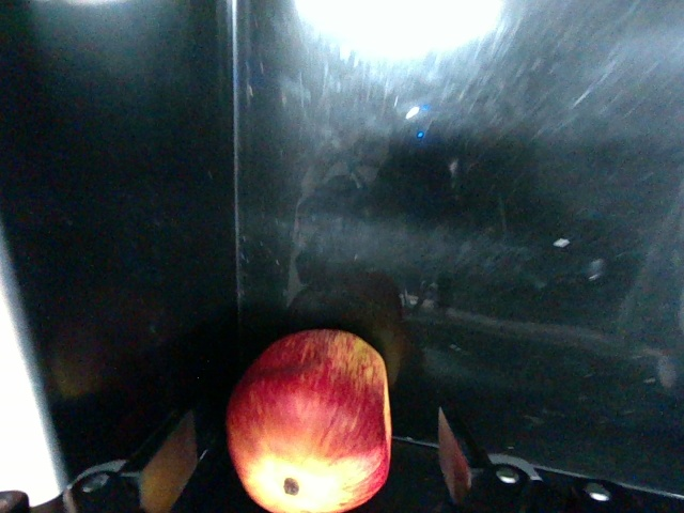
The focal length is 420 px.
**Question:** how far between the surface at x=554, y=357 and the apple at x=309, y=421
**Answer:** Around 11.1 centimetres.

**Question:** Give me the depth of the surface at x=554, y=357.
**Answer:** Roughly 18.1 centimetres.

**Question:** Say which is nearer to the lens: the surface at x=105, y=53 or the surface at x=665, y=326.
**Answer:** That would be the surface at x=105, y=53.

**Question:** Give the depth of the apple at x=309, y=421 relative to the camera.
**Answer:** About 14.9 centimetres.

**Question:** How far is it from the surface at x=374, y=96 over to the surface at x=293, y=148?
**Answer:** The distance is about 3.8 centimetres.

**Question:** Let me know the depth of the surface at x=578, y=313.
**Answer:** It's 17.1 centimetres away.

